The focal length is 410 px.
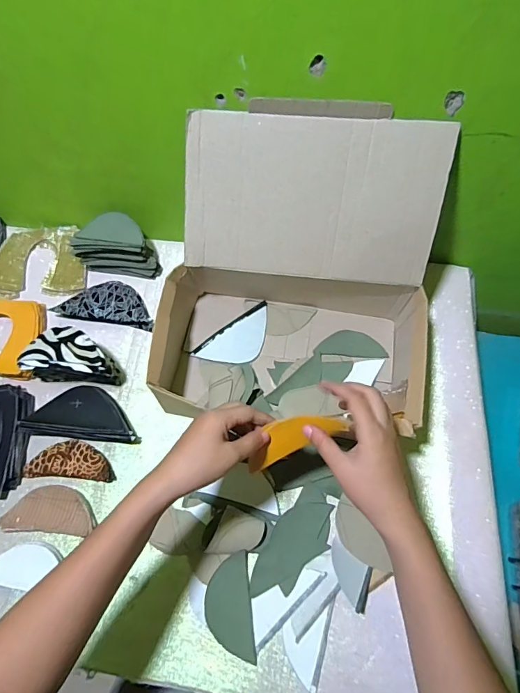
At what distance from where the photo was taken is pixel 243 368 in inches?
23.15

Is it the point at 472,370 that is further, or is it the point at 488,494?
the point at 472,370

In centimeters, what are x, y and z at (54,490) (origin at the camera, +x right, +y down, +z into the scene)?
(-26.9, 18.8, 52.9)

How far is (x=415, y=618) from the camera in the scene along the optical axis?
342mm

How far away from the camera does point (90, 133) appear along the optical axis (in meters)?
0.54

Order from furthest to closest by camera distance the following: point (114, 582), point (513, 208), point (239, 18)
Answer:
1. point (513, 208)
2. point (239, 18)
3. point (114, 582)

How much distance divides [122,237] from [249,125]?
27.2 centimetres

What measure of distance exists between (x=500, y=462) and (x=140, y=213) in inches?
27.62

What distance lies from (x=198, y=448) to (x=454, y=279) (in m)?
0.49

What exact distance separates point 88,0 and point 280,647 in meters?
0.71

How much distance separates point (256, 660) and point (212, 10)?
2.237 feet

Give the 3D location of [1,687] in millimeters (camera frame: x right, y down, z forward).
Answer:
(-181, 238, 284)

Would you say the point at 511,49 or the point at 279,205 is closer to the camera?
the point at 511,49

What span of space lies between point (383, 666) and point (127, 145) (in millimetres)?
695

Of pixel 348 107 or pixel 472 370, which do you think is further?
pixel 472 370

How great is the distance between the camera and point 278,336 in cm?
63.5

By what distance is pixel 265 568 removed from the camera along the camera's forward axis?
50.3 centimetres

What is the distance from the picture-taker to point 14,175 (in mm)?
634

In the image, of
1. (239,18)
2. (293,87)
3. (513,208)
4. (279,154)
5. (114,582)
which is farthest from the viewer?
(513,208)

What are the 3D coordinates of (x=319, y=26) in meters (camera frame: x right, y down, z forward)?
(0.057, -0.311, 0.396)

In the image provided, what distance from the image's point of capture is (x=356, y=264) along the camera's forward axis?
542 mm

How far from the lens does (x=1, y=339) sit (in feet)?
2.09

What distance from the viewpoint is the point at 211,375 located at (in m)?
0.61
